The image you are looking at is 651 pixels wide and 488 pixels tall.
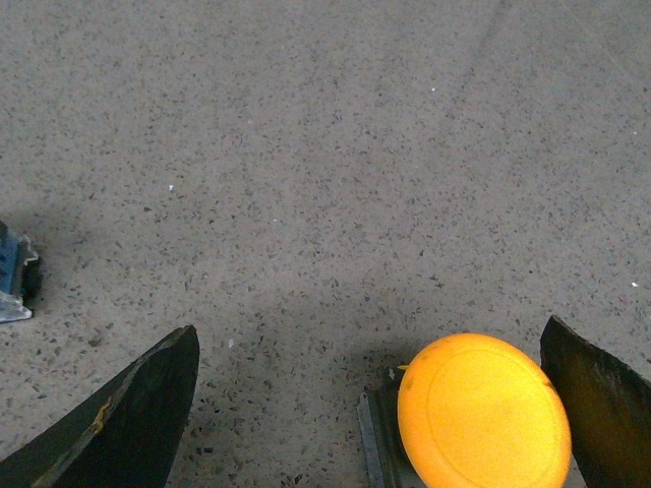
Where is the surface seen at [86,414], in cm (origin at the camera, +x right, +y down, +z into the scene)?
(-4.1, 2.8, 6.9)

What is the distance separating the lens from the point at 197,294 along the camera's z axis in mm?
169

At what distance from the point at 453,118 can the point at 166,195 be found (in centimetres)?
17.8

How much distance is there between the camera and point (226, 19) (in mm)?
285

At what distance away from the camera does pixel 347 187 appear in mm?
212

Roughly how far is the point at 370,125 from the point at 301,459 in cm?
18.2

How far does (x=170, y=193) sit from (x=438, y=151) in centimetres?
15.0

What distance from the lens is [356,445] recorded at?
0.477 ft

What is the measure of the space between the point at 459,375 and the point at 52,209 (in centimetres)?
18.4

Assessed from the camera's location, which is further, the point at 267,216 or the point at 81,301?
the point at 267,216

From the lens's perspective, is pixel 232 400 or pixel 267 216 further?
pixel 267 216

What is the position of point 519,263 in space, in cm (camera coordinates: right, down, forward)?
(9.6, 0.7, 19.9)

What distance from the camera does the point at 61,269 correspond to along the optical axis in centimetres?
16.6

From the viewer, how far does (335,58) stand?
0.276m

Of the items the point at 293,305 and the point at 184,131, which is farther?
the point at 184,131

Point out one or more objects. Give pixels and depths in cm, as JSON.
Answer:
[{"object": "round yellow cap", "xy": [483, 412], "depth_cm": 8.3}]

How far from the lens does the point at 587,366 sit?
0.081 m

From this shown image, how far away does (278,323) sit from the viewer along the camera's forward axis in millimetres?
167
